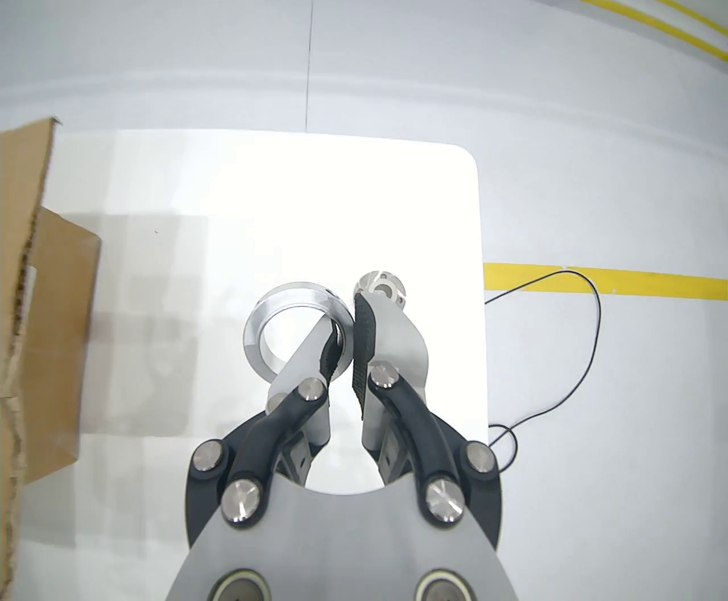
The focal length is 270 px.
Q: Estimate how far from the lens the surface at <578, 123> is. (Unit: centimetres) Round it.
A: about 110 centimetres
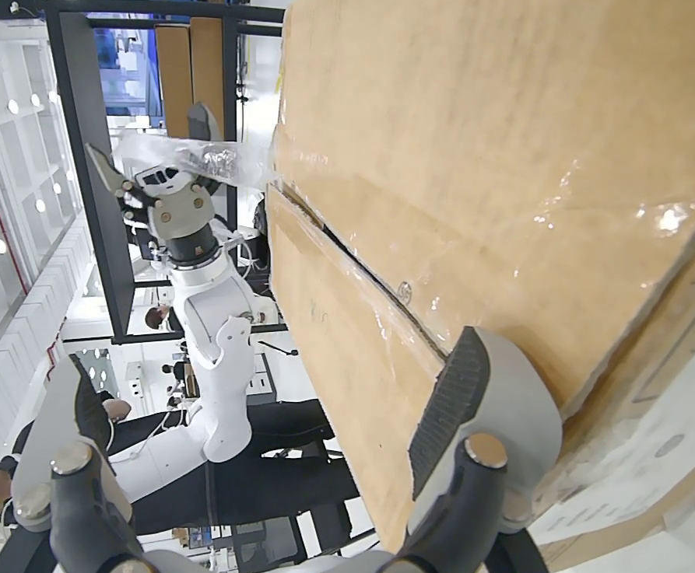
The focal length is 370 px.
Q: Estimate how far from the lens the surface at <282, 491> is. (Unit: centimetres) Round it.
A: about 90 centimetres
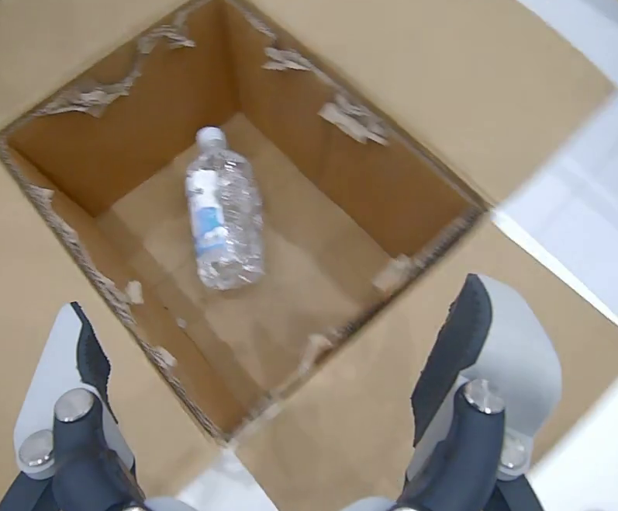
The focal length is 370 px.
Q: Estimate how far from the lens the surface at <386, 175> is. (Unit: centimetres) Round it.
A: about 32 centimetres
